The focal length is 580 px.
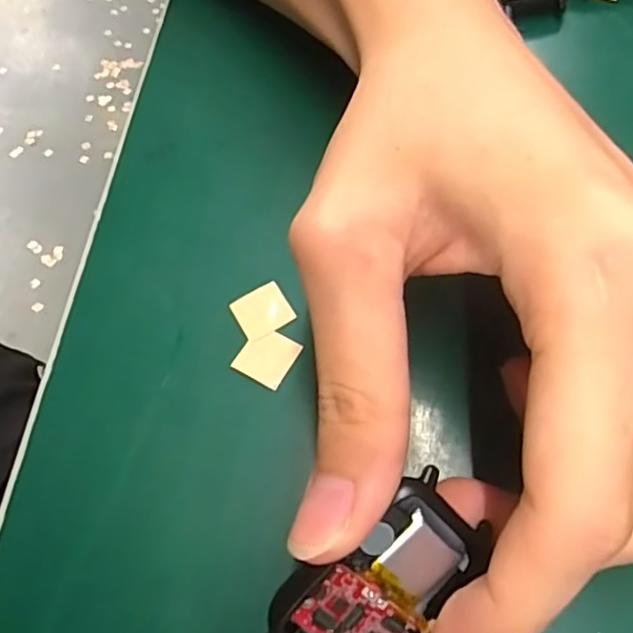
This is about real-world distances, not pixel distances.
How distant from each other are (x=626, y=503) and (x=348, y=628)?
64mm

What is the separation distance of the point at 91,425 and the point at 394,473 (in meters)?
0.09

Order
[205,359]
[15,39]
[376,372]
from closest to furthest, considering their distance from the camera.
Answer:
[376,372] < [205,359] < [15,39]

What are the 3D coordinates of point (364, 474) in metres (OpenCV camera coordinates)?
(0.010, 0.031, 0.115)

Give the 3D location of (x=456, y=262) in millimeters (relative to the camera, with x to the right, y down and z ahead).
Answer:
(30, -12, 121)

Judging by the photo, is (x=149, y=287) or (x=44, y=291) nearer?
(x=149, y=287)

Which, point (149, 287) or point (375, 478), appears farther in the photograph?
point (149, 287)

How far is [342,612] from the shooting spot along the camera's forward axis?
124mm

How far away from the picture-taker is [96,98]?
1.23 metres

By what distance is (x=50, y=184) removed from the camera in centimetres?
117.1

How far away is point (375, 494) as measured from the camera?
0.372 feet

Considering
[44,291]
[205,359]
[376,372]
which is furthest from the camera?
[44,291]

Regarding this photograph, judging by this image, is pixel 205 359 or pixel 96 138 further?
pixel 96 138

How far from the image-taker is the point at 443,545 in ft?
0.42

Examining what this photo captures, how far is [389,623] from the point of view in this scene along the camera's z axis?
129mm

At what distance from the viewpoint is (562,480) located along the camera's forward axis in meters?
0.10

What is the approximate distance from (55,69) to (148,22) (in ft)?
0.79

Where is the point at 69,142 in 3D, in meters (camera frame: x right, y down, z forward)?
(-0.498, -0.355, 1.199)

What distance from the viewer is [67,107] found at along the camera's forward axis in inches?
48.72

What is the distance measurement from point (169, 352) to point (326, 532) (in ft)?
0.26

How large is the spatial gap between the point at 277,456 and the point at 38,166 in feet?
3.97

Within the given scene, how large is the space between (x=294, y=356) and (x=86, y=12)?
151.2 cm

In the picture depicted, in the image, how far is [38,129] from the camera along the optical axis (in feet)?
3.97
